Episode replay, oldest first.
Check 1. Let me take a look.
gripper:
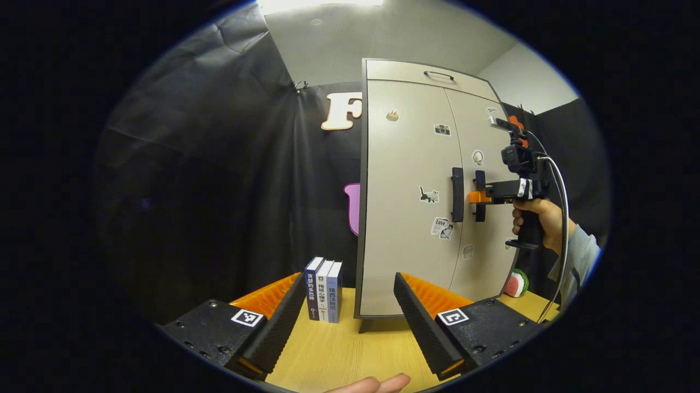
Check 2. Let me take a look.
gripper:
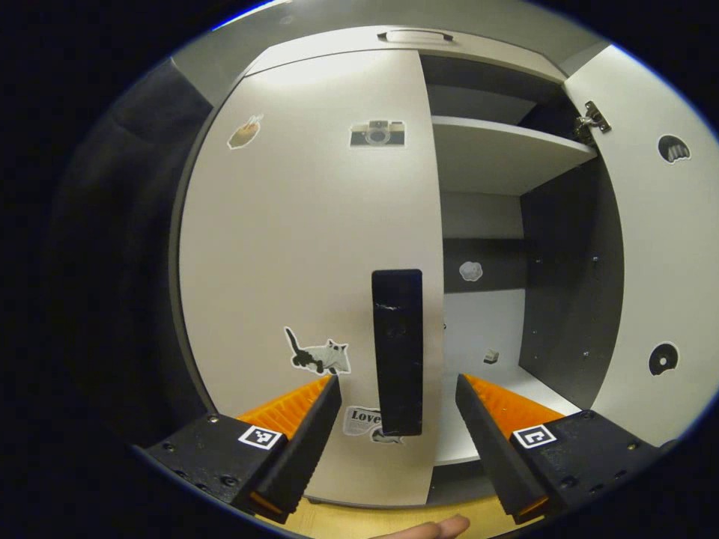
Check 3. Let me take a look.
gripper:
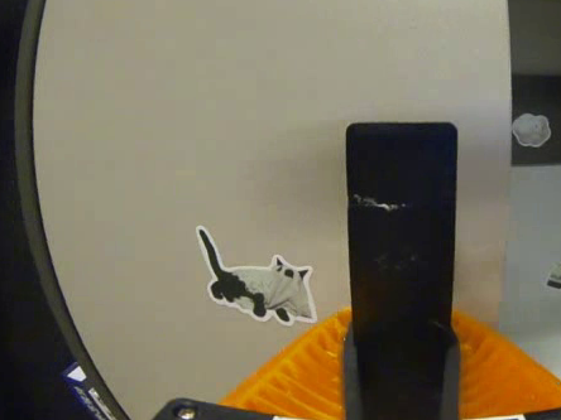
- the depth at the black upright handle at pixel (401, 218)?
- approx. 9.9 cm
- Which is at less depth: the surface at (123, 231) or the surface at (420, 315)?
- the surface at (420, 315)
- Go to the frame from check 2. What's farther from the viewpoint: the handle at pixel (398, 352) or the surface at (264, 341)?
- the surface at (264, 341)
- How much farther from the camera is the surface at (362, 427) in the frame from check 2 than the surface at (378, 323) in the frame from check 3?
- 5.8 cm
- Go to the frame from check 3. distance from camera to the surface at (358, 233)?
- approx. 10.3 cm
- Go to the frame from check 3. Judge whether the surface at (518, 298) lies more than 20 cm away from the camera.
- yes
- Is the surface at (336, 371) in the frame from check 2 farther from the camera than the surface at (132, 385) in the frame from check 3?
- no
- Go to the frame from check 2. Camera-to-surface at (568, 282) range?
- approx. 28.6 cm
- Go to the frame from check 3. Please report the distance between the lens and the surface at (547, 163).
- approx. 21.7 cm
